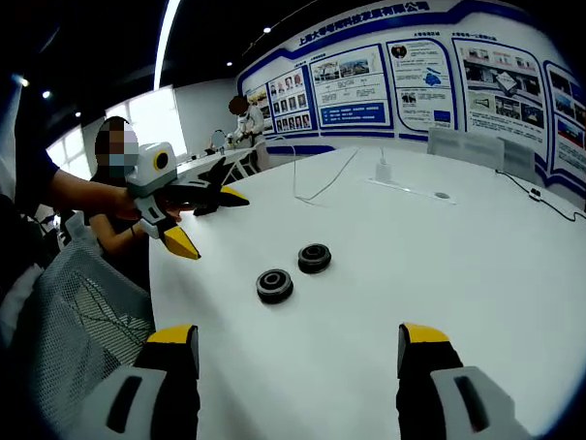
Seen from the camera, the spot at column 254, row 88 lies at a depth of 11 feet.
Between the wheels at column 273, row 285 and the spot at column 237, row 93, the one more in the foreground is the wheels at column 273, row 285.
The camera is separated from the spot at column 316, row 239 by 1 foot.
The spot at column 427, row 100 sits 5 feet from the camera.
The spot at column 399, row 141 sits 6 feet from the camera.
